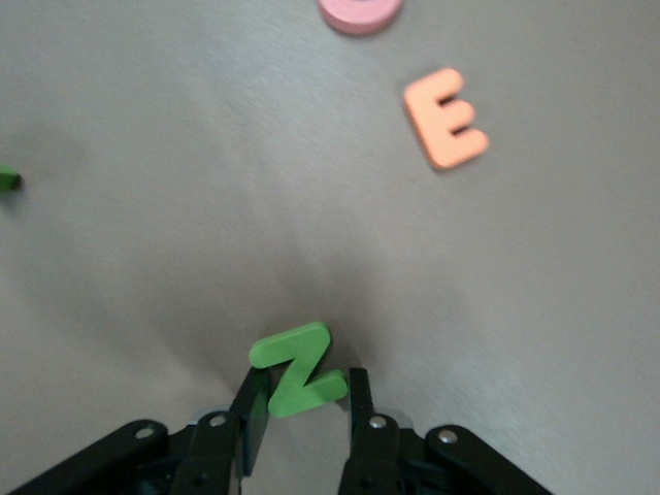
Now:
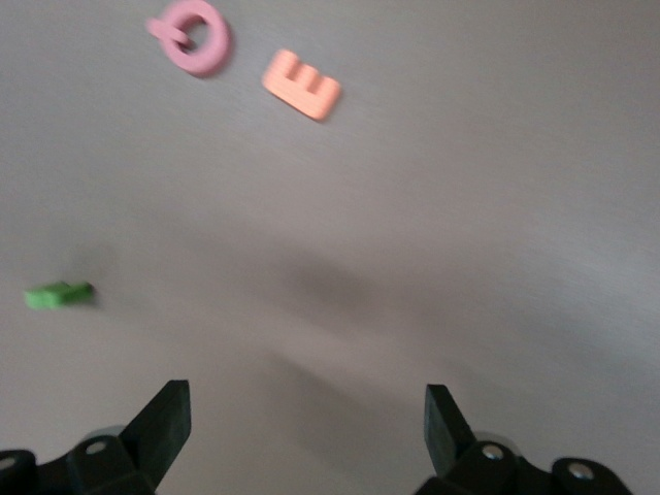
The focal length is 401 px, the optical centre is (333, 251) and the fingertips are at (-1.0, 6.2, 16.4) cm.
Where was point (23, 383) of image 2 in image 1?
out of view
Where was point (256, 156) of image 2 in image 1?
[340, 162]
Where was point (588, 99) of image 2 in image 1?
out of view
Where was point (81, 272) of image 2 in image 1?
[18, 157]
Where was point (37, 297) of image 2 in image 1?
out of view
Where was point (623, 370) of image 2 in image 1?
out of view
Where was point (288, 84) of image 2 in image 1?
[433, 109]
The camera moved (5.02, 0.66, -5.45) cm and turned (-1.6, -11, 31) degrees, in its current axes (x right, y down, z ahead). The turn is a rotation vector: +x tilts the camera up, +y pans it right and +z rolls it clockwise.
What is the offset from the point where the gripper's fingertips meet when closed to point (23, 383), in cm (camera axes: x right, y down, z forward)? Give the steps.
Match in image 1: out of view, so can't triangulate
Depth ≈ 24.1 cm
Right of the camera ≈ -18.9 cm
Down from the camera ≈ 8.0 cm
From the fingertips = (right, down, depth) - fingertips = (-18.9, 8.0, 24.1) - (-1.0, 6.2, 16.4) = (-17.9, 1.8, 7.7) cm
Would the fingertips close on that exact spot? no
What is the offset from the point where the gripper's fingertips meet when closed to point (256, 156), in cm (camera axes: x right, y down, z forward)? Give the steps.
Match in image 1: (340, 162)
Lens distortion: small
Without the rotation = (340, 162) rotated by (1.6, 11, -31) degrees = (363, 138)
Shift in x = 363 - 256 = 107 px
Pixels from centre = 363 - 333 = 30 px
Depth = (focal length * move right - pixels from centre * move ahead) / shift = (401 * 5.02 - 30 * (-5.45)) / 107 = (2013.02 - (-163.5)) / 107 = 2176.52 / 107 = 20.3 cm
Right of the camera = (x - centre x) * depth / focal length = (256 - 333) * 20.3 / 401 = -3.9 cm
Down from the camera = (y - centre y) * depth / focal length = (156 - 251) * 20.3 / 401 = -4.8 cm
From the fingertips = (right, down, depth) - fingertips = (-3.9, -4.8, 20.3) - (-1.0, 6.2, 16.4) = (-2.9, -11.0, 3.9) cm
Would the fingertips close on that exact spot? no
